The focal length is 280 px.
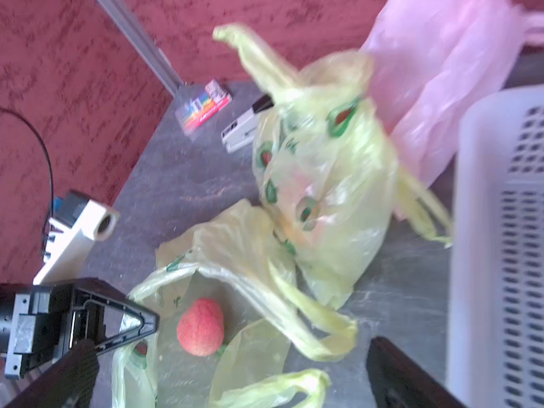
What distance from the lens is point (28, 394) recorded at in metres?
0.059

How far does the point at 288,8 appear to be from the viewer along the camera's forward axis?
50.0 centimetres

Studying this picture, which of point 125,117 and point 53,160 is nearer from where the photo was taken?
point 53,160

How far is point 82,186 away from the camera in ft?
2.000

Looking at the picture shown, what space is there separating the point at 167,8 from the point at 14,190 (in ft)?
1.594

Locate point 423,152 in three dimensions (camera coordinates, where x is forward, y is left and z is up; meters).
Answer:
(0.318, -0.153, 0.051)

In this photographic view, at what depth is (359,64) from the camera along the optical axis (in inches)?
10.64

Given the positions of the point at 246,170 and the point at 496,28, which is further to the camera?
the point at 246,170

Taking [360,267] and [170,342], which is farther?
[170,342]

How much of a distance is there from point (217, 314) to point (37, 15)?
63.5 cm

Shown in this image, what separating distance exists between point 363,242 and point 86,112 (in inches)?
25.45

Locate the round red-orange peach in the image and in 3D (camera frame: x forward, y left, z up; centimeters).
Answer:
[200,327], at (35.9, 9.6, -15.1)

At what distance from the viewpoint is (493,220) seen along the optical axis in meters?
0.352

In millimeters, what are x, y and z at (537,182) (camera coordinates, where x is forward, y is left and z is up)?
(353, -283, 22)

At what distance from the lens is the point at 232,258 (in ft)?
0.862

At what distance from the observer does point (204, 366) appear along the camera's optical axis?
391 millimetres

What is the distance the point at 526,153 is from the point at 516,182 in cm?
3.5

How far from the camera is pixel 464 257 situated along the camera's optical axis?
0.846 feet
